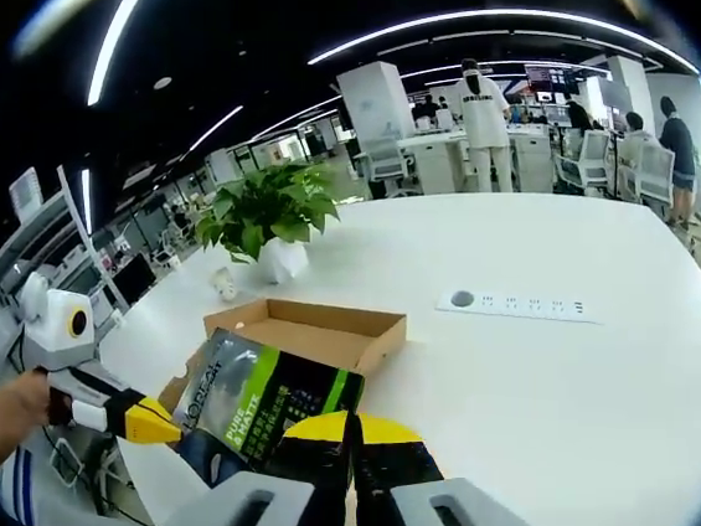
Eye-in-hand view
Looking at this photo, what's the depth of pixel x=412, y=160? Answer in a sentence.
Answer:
I'd estimate 10.0 feet.
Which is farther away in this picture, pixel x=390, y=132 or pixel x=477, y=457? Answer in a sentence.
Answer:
Pixel x=390, y=132 is more distant.
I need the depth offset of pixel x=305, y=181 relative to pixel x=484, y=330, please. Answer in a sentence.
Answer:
I'd say 0.9 feet.
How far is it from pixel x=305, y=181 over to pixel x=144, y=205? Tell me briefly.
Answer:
22.8 feet or so.
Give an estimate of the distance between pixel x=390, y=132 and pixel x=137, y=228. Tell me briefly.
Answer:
About 20.9 feet apart.
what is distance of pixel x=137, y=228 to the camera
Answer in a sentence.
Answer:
I'd say 16.3 feet.
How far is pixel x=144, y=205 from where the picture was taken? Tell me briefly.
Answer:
Looks like 16.6 feet.
